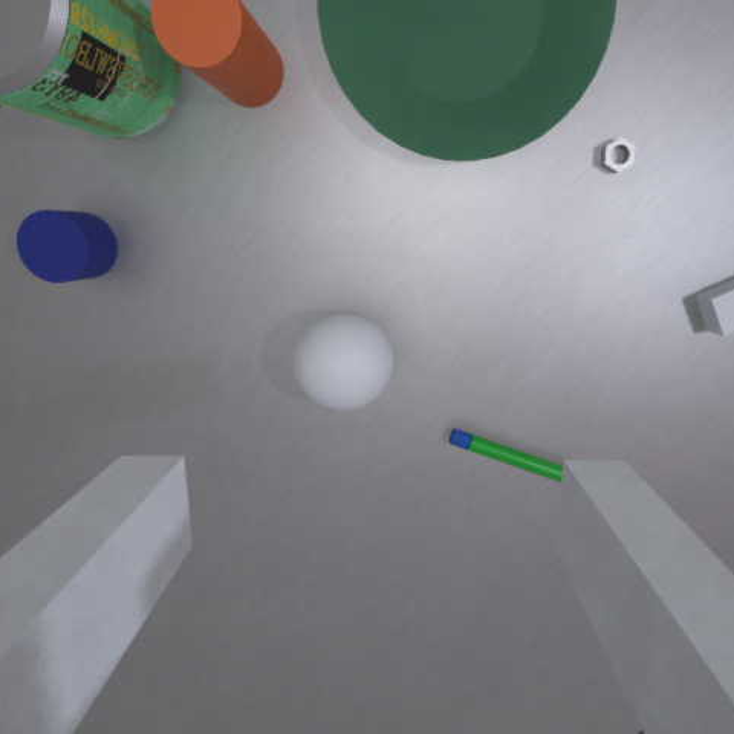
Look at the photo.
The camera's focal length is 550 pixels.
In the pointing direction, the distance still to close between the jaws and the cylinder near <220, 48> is 14.6 centimeters.
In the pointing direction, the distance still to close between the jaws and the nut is 21.3 centimeters.
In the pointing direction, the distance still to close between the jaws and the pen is 20.7 centimeters.
